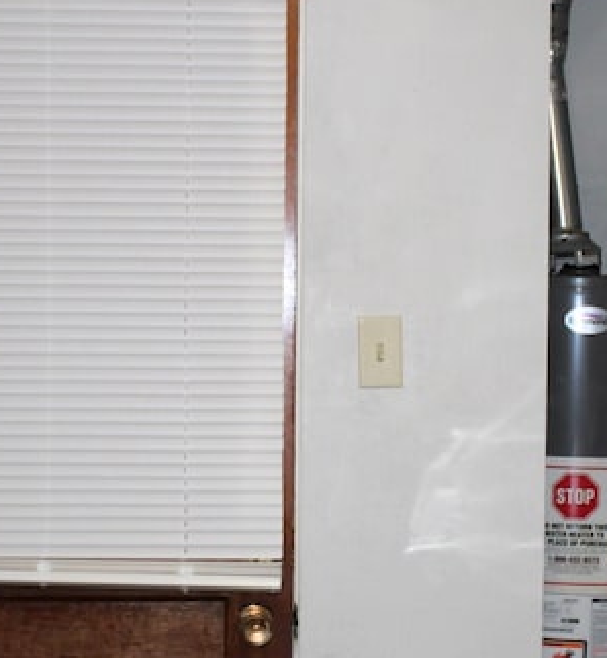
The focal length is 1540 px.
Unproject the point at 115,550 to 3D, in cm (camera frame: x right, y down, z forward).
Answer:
(-34, 40, 281)

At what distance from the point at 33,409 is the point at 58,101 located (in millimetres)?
560

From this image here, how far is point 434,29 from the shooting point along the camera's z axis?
2805 millimetres

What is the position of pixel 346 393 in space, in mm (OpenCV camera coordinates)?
(78, 117, 2795)

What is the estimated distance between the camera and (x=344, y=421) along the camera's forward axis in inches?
110

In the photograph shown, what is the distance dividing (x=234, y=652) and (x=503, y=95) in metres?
1.13

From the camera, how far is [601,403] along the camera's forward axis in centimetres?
329

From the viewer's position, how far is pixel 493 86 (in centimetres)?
280

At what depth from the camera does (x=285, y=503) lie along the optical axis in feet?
9.21

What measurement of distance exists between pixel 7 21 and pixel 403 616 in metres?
1.30

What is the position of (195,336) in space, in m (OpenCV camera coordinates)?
(-0.20, 0.01, 2.81)

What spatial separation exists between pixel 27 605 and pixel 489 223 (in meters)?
1.10

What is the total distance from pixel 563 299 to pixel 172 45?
103 centimetres

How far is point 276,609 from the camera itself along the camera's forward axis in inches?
110

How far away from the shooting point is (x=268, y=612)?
280cm

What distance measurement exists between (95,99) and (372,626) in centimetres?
108

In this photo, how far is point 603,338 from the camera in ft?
10.8

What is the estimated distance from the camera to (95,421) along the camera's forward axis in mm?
2820
